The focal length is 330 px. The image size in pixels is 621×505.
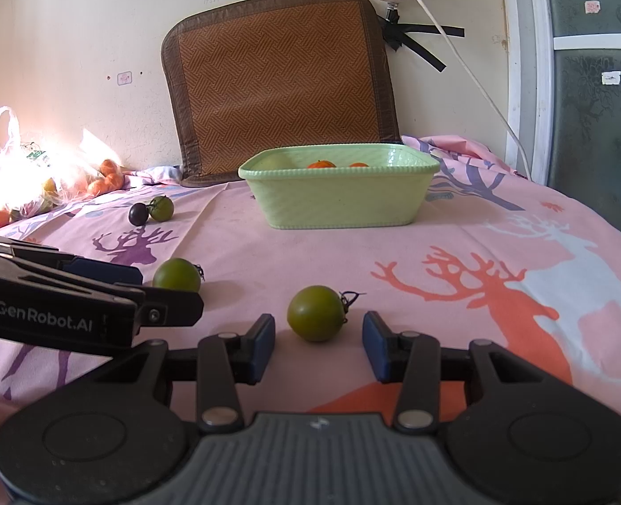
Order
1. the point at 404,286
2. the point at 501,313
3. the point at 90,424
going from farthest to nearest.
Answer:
the point at 404,286
the point at 501,313
the point at 90,424

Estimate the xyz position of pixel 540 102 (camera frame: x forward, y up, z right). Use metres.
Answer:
(0.442, 0.266, 0.412)

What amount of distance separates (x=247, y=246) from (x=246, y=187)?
200 mm

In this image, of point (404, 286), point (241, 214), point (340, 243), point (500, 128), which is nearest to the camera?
point (404, 286)

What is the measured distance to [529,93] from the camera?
470mm

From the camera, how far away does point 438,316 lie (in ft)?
0.549

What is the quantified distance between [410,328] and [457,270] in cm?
6.9

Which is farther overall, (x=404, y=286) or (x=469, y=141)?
(x=469, y=141)

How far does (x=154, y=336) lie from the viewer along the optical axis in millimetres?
161

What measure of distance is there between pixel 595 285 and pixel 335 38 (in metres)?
0.509

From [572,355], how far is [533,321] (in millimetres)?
32

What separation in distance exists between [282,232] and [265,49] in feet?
1.256

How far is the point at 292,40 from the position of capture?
18.48 inches

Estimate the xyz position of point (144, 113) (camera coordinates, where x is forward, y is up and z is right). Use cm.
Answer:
(53.0, 25.9, -31.4)

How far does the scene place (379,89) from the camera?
1.648 ft

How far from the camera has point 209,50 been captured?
1.550 feet

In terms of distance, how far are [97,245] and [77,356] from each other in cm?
16.8

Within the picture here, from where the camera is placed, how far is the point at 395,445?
4.8 cm

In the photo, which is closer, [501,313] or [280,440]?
[280,440]

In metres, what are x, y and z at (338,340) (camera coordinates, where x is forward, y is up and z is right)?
(0.160, -0.044, 0.014)

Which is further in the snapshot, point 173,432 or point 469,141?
point 469,141

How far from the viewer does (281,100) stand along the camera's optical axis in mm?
511

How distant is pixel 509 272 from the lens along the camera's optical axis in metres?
0.196
